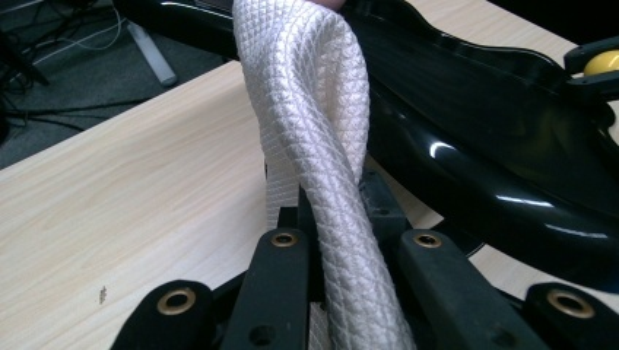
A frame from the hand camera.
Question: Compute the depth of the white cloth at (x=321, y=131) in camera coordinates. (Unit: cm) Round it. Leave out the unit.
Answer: 8

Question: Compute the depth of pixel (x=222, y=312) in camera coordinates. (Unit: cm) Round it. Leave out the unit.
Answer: 7

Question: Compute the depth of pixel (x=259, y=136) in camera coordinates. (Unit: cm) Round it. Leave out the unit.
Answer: 39

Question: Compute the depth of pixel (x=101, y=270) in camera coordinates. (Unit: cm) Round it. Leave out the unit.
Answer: 31

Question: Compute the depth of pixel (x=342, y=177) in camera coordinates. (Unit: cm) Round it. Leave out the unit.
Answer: 8

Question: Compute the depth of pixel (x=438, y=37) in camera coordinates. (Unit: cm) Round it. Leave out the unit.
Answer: 31

